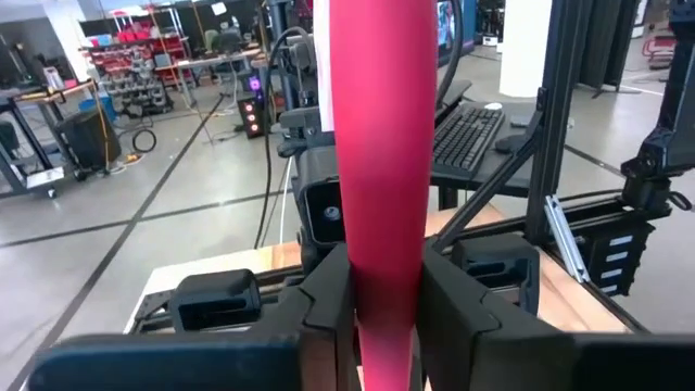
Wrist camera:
How far is the point at 63,149 from me, looking through this camera?
A. 3.47 meters
B. 1.78 meters
C. 0.91 meters
D. 0.47 meters
A
Report the depth value at the point at 142,51.
A. 1.53 meters
B. 4.51 meters
C. 2.63 meters
B
Range to the point at 158,156?
A. 3.97 meters
B. 7.84 meters
A
Check: the point at 140,100 nearer than 2 meters to camera?
A. Yes
B. No
B
whats closer to the camera the point at 26,123 or the point at 32,301
A. the point at 26,123
B. the point at 32,301
B
